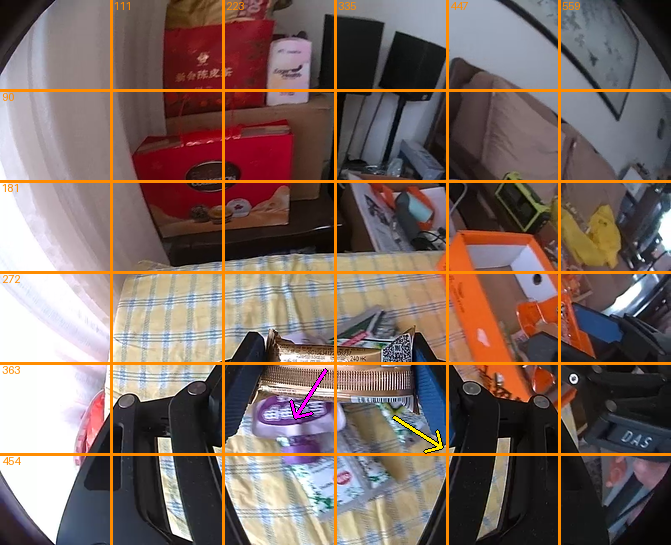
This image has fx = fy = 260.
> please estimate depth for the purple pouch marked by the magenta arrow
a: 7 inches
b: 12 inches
a
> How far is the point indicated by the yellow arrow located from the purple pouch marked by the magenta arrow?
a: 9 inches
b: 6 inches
b
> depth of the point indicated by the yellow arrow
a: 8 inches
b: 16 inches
a
